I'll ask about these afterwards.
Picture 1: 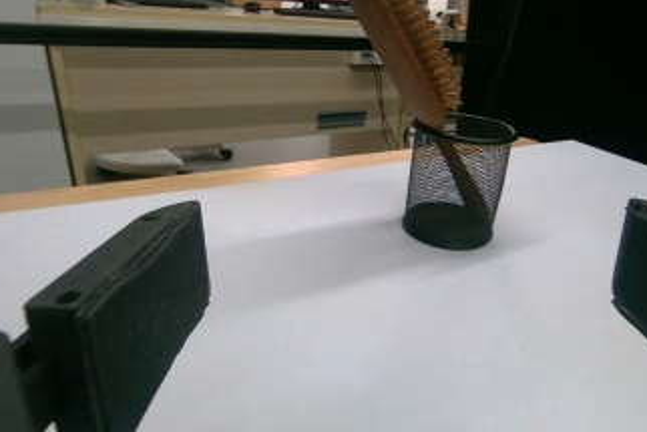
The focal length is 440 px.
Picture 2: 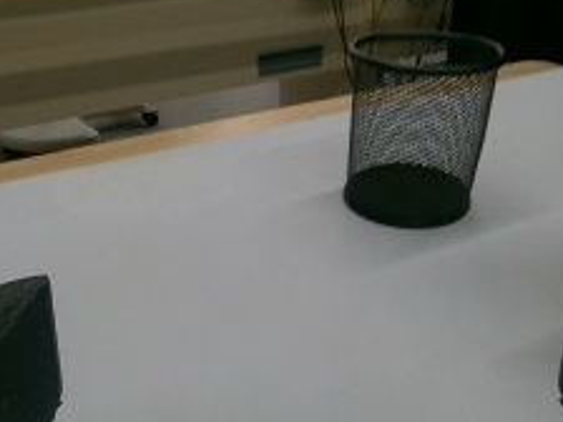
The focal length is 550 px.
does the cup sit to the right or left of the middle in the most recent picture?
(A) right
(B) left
A
